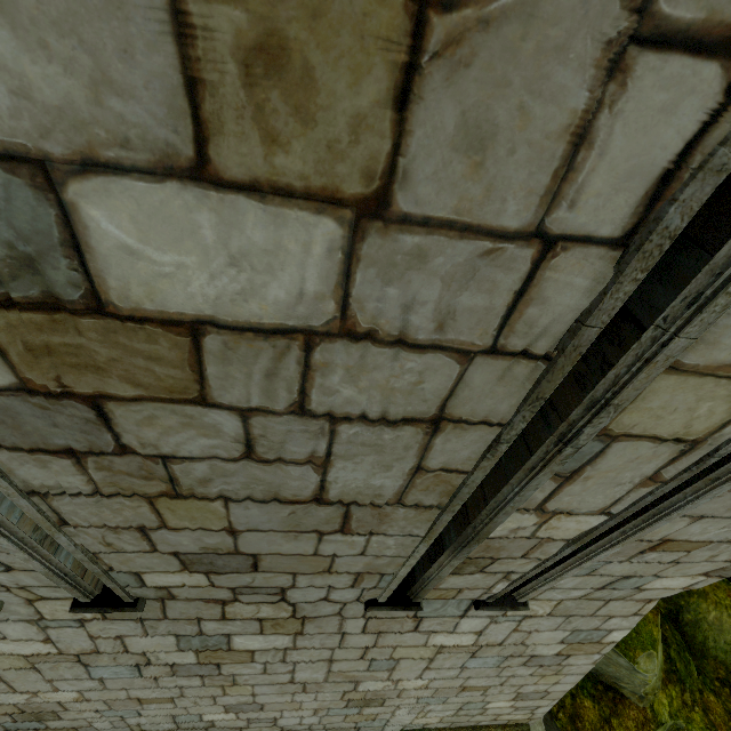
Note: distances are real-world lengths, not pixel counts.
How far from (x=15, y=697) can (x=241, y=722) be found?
8.71 feet

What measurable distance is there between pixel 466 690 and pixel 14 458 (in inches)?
228

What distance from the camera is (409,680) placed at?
438 centimetres

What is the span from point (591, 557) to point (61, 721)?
6309mm

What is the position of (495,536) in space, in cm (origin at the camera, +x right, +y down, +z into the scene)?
(75, 99, 212)

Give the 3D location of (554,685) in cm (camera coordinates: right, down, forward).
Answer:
(255, 433, 494)

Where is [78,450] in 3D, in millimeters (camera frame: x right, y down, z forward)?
(-1068, 316, 1358)

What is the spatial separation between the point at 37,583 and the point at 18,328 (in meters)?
2.48

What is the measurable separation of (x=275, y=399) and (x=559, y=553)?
87.3 inches

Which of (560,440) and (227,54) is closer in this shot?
(227,54)

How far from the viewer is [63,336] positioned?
3.23ft

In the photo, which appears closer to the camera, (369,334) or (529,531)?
(369,334)

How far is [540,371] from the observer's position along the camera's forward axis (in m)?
1.14

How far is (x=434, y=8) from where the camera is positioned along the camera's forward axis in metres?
0.56

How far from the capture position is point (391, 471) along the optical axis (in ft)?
5.08

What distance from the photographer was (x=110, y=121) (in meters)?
0.65

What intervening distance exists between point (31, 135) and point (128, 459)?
44.8 inches

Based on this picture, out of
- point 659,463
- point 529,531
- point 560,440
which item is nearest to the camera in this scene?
point 560,440

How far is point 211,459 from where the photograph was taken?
144cm

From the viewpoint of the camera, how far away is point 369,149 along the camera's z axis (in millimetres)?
690

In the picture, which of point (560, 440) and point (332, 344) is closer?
point (332, 344)

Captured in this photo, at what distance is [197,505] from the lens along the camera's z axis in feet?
5.65

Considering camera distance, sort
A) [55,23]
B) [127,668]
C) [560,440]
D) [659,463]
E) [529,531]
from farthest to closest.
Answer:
[127,668]
[529,531]
[659,463]
[560,440]
[55,23]
